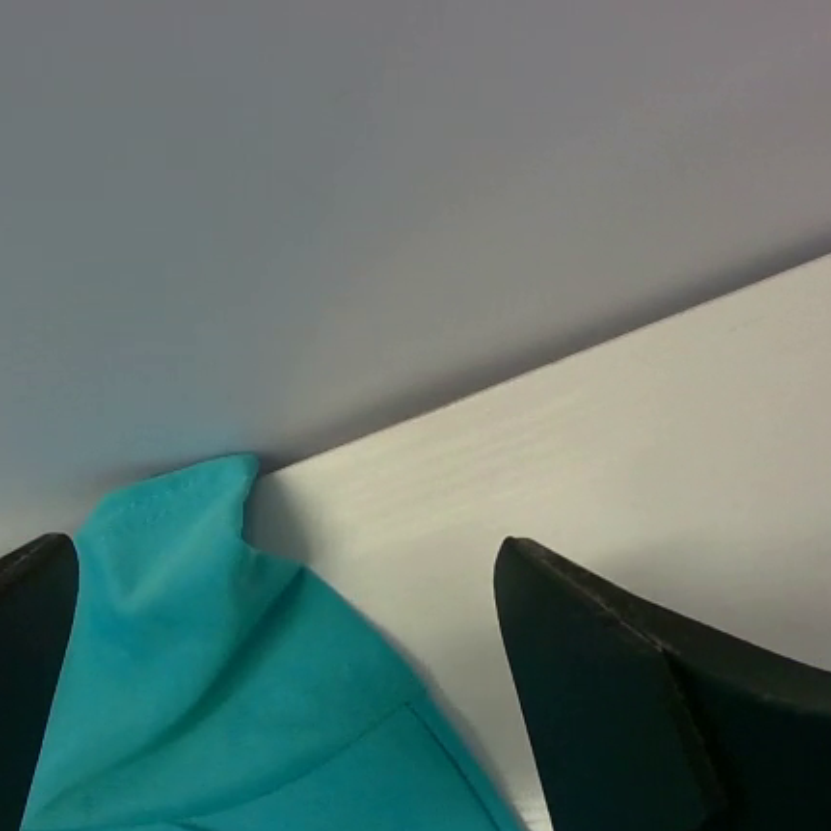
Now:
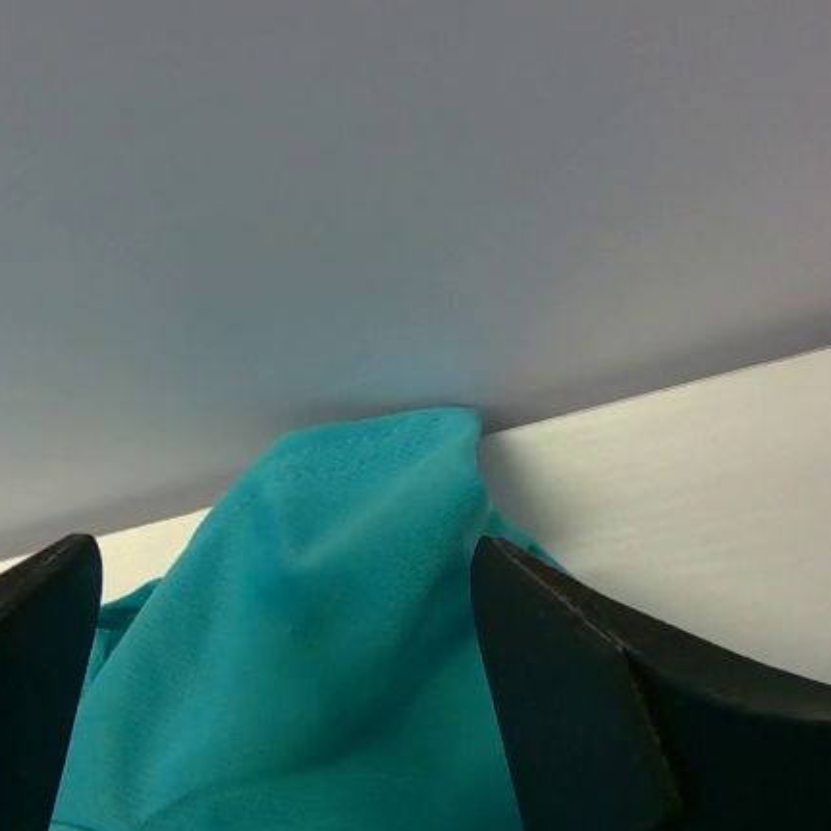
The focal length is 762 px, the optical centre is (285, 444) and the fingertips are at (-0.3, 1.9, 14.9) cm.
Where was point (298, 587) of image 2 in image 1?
[129, 621]
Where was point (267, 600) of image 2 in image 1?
[105, 634]
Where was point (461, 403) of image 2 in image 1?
[238, 452]
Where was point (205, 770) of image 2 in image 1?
[75, 769]
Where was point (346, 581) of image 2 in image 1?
[166, 611]
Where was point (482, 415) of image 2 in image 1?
[257, 460]
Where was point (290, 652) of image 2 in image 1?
[128, 672]
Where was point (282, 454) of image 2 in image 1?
[104, 513]
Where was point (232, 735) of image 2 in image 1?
[91, 739]
